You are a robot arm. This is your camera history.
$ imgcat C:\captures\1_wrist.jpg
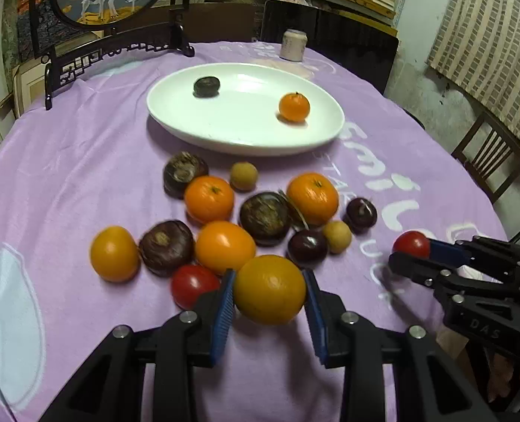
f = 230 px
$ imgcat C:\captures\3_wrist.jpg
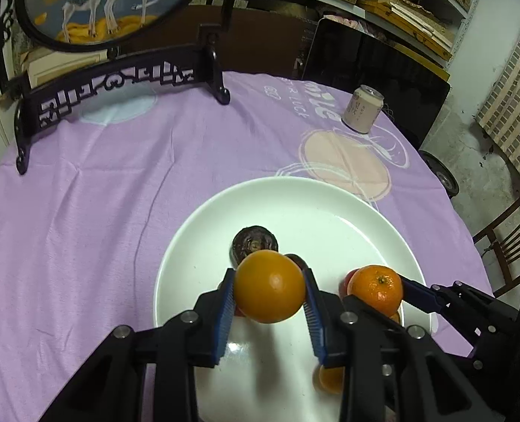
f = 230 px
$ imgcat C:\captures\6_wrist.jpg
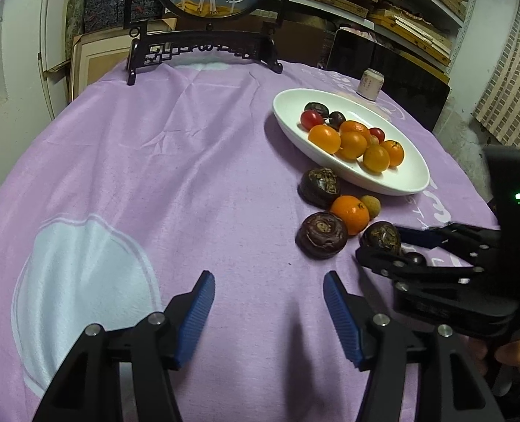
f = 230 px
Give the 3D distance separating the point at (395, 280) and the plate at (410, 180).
0.207 m
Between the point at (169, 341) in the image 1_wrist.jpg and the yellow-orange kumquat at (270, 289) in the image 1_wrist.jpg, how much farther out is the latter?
0.036 m
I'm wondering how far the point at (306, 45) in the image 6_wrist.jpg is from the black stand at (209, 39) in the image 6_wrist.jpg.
0.851 m
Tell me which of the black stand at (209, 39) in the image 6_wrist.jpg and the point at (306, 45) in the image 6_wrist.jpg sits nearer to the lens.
The black stand at (209, 39) in the image 6_wrist.jpg
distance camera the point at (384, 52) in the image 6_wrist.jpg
0.950 m
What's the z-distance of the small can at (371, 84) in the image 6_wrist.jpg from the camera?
0.524 m
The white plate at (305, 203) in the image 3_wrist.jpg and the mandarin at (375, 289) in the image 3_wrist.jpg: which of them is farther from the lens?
The white plate
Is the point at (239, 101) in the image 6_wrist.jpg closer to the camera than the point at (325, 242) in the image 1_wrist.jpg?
No
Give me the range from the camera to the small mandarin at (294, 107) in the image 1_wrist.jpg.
0.258 m
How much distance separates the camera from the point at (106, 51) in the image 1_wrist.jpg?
0.357 m
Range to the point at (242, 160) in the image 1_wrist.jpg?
0.227 m
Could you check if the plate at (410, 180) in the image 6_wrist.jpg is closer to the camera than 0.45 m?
Yes
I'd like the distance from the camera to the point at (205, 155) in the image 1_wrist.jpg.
0.225 m
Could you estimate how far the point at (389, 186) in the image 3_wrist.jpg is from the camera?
0.323 m
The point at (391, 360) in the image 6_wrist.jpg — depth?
0.048 m
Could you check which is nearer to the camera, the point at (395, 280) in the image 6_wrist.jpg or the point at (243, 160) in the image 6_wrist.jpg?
The point at (395, 280) in the image 6_wrist.jpg
